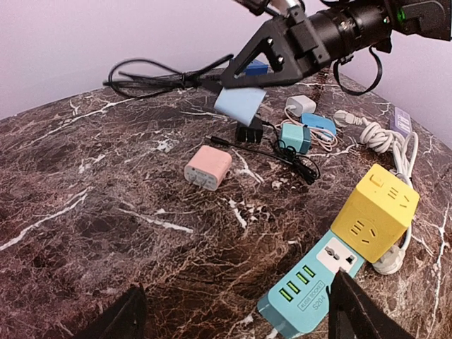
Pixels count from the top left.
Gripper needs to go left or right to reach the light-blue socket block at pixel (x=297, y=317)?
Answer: right
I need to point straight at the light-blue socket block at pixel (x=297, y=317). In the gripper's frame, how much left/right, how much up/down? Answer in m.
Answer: To center the light-blue socket block at pixel (x=297, y=317) on the tool axis, the gripper moves 0.056 m to the right and 0.077 m down.
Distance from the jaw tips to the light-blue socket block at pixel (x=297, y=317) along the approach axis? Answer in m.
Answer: The light-blue socket block at pixel (x=297, y=317) is 0.034 m ahead.
